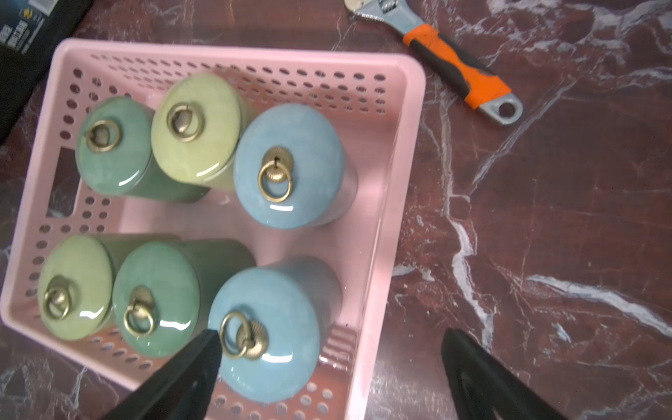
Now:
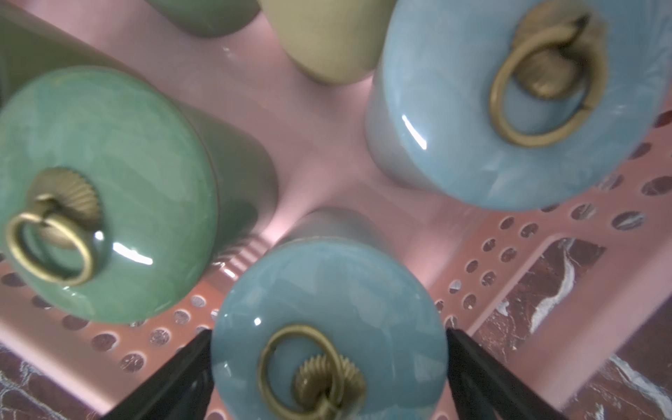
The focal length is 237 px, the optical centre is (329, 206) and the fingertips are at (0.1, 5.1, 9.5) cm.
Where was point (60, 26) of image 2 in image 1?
[135, 228]
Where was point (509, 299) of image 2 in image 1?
[429, 267]
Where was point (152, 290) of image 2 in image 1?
[177, 332]
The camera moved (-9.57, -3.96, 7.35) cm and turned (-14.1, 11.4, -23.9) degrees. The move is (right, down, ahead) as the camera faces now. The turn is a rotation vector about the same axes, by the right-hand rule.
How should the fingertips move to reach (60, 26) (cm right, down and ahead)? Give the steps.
Match in image 1: (135, 228)
Lens distortion: small, but non-square pixels can throw off triangulation
Depth ≈ 15.2 cm
Right of the camera ≈ -17.4 cm
Down from the camera ≈ -10.9 cm
From the fingertips = (right, down, depth) - fingertips = (-17.4, -10.9, 15.2) - (0.1, 5.1, 9.5) = (-17.5, -16.0, 5.7) cm
Between the fingers? no
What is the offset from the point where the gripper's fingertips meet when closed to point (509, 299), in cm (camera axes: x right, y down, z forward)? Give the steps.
Match in image 1: (429, 267)
Lens distortion: small
With the camera's turn undone = (429, 267) rotated by (14.1, -11.4, 23.9) degrees = (357, 230)
Shift in x = 357 - 509 = -152 px
Pixels from centre = 357 - 329 = 28 px
Depth = (focal length · move right - pixels from centre · move ahead) / shift = (237 · (-9.57) - 28 · 7.35) / (-152) = (-2268.09 - 205.8) / (-152) = -2473.89 / (-152) = 16.3 cm
Right of the camera ≈ 12.4 cm
Down from the camera ≈ 6.0 cm
From the fingertips = (right, down, depth) - fingertips = (12.4, 6.0, 16.3) - (0.1, 5.1, 9.5) = (12.3, 0.9, 6.8) cm
Between the fingers? no
